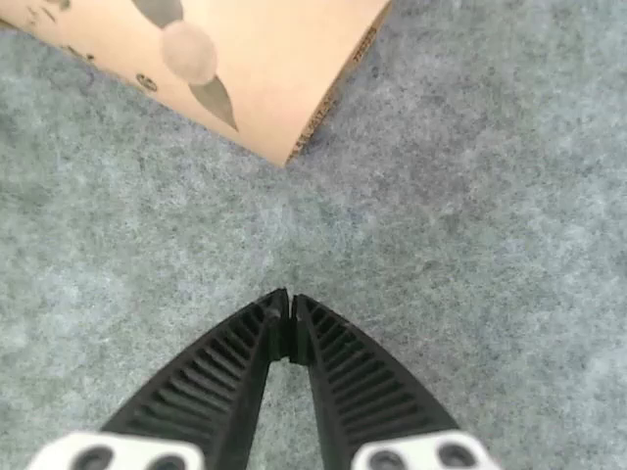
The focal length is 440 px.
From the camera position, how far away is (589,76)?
145 mm

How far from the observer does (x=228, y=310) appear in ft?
0.45

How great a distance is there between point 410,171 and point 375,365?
0.07m

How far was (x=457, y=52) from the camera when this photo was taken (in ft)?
0.48

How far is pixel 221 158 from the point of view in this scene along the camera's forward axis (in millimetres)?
141

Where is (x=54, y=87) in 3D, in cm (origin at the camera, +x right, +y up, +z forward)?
(-8.6, 4.8, 14.2)

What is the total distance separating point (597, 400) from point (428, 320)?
0.192ft

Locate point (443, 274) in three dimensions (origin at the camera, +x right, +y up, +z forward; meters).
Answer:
(0.038, -0.012, 0.140)

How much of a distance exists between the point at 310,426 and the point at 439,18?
137 millimetres

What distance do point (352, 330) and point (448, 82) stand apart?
88 millimetres

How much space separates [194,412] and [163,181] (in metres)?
0.08

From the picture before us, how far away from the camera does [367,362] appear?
0.10 meters

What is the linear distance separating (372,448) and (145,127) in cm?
11.7

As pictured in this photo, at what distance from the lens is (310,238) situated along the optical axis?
0.14 meters

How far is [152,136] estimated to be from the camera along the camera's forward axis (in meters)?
0.14

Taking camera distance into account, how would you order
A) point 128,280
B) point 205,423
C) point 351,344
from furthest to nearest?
point 128,280 → point 351,344 → point 205,423

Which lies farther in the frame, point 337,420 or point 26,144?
point 26,144

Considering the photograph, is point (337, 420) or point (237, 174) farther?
point (237, 174)

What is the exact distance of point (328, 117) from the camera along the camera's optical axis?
143mm

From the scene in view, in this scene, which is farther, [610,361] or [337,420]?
[610,361]

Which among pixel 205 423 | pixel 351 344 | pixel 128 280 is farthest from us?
pixel 128 280

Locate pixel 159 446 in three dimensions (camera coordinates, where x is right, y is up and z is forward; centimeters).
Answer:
(-2.7, -3.4, 7.2)

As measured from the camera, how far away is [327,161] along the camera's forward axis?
14.2 centimetres
